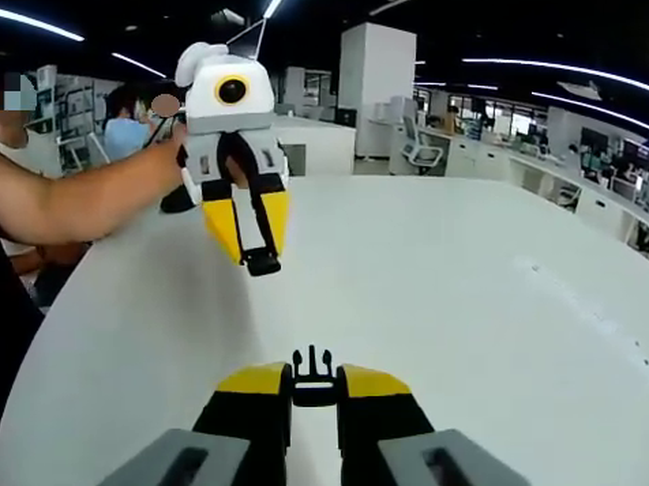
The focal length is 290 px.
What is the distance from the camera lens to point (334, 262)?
0.323 metres

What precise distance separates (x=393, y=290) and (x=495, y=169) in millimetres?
2567

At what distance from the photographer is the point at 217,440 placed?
0.176 feet

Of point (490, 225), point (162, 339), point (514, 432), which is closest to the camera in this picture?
point (514, 432)

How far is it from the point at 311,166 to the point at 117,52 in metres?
5.657

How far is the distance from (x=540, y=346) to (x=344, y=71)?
5522 mm

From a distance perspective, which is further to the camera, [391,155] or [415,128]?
[391,155]

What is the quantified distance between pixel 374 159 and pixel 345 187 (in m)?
4.337

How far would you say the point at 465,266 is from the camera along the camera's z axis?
0.328 m

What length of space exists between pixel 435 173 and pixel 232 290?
3.457 m

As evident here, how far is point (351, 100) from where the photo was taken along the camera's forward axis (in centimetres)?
461.0

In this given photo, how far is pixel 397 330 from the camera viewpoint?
0.228 meters

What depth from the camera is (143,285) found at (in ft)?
0.833

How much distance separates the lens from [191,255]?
0.316m

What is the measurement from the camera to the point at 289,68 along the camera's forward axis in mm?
4915

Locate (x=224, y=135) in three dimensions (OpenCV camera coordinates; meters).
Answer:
(-0.090, -0.098, 0.237)

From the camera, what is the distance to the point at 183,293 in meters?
0.251

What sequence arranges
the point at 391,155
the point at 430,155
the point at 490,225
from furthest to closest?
the point at 391,155 → the point at 430,155 → the point at 490,225

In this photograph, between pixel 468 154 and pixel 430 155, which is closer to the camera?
pixel 468 154

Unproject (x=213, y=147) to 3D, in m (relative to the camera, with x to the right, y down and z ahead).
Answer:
(-0.094, -0.082, 0.223)

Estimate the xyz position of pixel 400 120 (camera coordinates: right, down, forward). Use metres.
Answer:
(1.048, -1.676, 3.602)

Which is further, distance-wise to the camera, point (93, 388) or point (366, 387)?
point (93, 388)

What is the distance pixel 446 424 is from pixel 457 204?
19.50 inches
